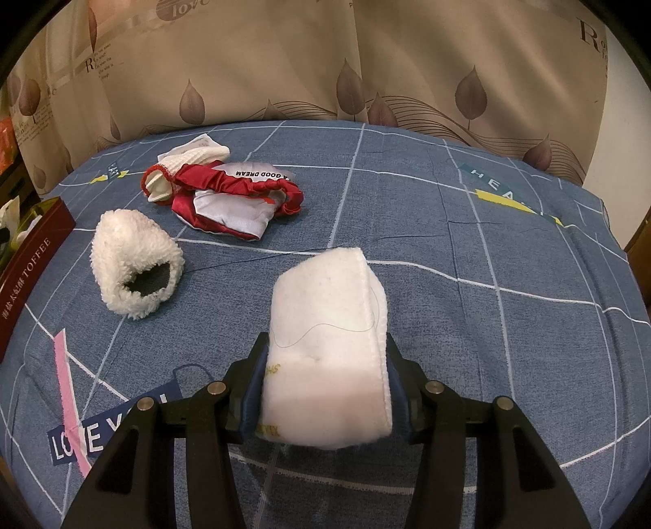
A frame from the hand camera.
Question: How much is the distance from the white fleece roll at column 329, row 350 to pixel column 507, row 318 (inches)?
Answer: About 4.9 inches, straight-line.

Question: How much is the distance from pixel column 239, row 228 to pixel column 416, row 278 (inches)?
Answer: About 4.6 inches, straight-line.

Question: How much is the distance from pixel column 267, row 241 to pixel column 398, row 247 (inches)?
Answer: About 3.5 inches, straight-line.

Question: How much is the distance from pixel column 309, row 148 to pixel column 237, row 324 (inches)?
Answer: About 8.9 inches, straight-line.

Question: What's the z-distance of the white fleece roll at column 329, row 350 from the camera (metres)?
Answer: 0.086 metres from the camera.

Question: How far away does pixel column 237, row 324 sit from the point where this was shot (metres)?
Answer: That's 0.129 metres.

